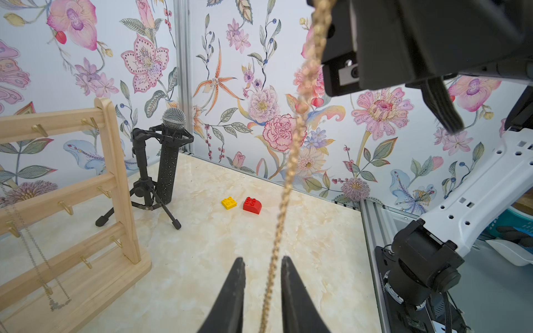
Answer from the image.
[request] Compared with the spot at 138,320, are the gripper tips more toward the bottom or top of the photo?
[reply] Top.
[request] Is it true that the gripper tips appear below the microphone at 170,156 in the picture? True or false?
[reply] True.
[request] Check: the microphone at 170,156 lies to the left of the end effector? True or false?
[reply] True.
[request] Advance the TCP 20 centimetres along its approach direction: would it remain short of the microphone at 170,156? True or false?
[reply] True.
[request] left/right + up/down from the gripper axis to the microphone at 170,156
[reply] Left 22.8 centimetres, down 10.6 centimetres.
